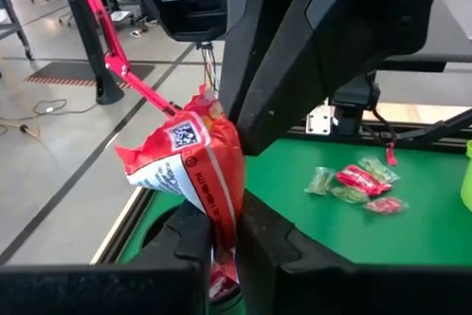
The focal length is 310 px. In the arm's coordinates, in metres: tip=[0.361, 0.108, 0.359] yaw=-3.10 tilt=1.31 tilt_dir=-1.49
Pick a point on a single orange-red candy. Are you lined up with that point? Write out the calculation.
Single orange-red candy: pixel (192, 167)
Spot straight below the gripper: (221, 200)
Offset right in the image ≈ -0.006 m
Offset up in the image ≈ -0.018 m, after correcting for the viewing angle (in raw pixels, the point is above the landing spot)
Image right, in the arm's axes = (cos(yaw), sin(yaw)) = (cos(-3.10), sin(-3.10)) = (-0.999, -0.042)
Image up, in the arm's axes = (-sin(yaw), cos(yaw)) = (0.042, -0.999)
Move = offset right × image right + offset up × image up = -0.006 × (-0.999, -0.042) + (-0.018) × (0.042, -0.999) = (0.005, 0.018) m
New position = tip + move = (0.361, 0.108) + (0.005, 0.018) = (0.366, 0.126) m
Distance to move = √(0.005² + 0.018²) = 0.019 m
Lined up (within 0.02 m)? 0.019 < 0.02, so yes
